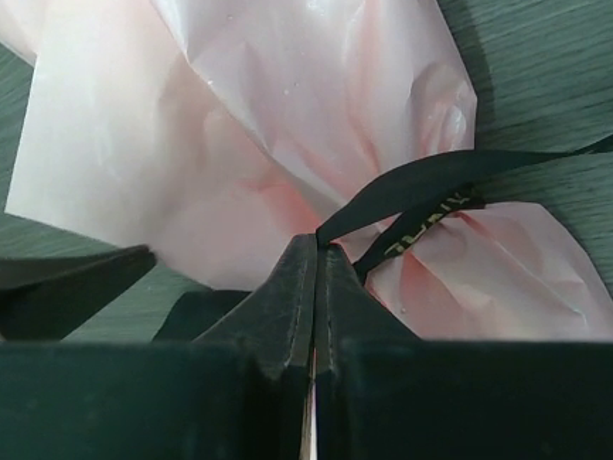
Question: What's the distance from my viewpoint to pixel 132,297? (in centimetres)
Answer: ~35.6 centimetres

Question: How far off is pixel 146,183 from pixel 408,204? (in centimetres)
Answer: ~11.7 centimetres

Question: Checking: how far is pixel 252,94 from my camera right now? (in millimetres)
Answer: ~173 millimetres

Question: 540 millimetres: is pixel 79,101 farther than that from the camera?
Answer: nope

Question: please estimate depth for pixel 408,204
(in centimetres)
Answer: ~16.9 centimetres

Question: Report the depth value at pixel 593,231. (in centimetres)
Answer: ~18.5 centimetres

